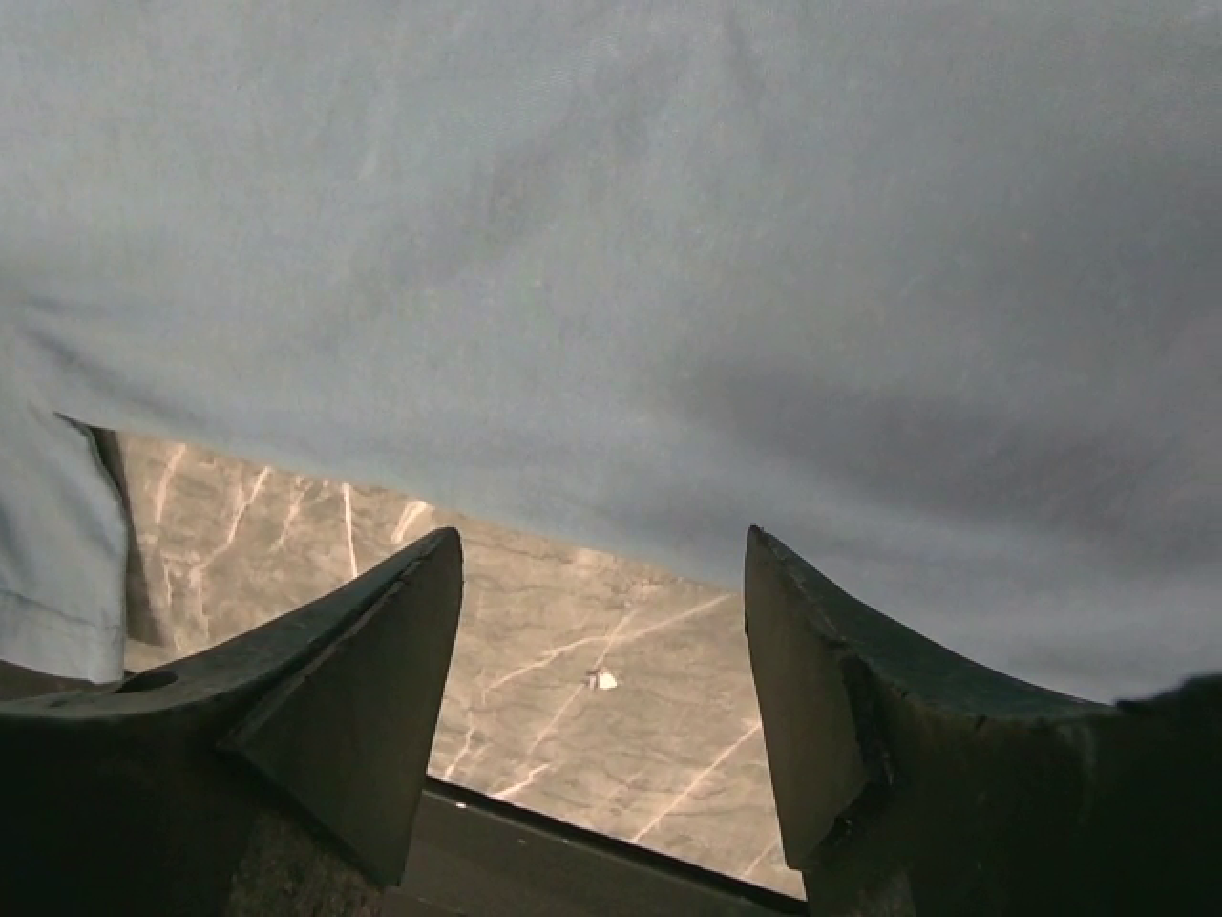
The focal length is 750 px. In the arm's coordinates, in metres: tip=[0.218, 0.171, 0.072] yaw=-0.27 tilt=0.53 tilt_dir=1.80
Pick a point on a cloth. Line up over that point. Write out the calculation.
Cloth: pixel (638, 277)
Going straight down, the gripper lands at: (669, 435)
Offset right in the image ≈ -0.008 m
Offset up in the image ≈ 0.041 m
Image right, in the arm's axes = (cos(yaw), sin(yaw)) = (cos(-0.27), sin(-0.27)) = (0.964, -0.267)
Image up, in the arm's axes = (-sin(yaw), cos(yaw)) = (0.267, 0.964)
Move = offset right * image right + offset up * image up = -0.008 * (0.964, -0.267) + 0.041 * (0.267, 0.964) = (0.003, 0.042) m
New position = tip + move = (0.218, 0.171) + (0.003, 0.042) = (0.221, 0.213) m
Distance to move = sqrt(0.003^2 + 0.042^2) = 0.042 m
Already lined up (within 0.02 m)? 0.042 >= 0.02, so no
